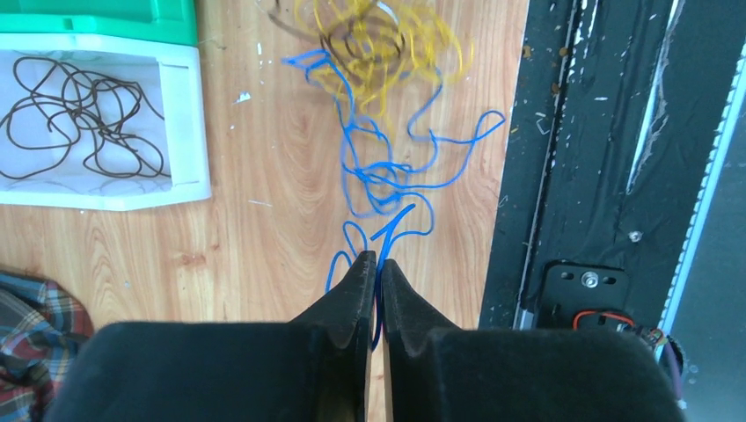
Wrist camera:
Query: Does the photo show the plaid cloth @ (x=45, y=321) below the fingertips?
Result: Yes.
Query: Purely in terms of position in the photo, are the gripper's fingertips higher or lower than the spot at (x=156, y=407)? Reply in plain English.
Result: In the photo, the gripper's fingertips appear higher than the spot at (x=156, y=407).
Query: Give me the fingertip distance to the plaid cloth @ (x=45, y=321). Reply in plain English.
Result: Distance is 0.412 m.
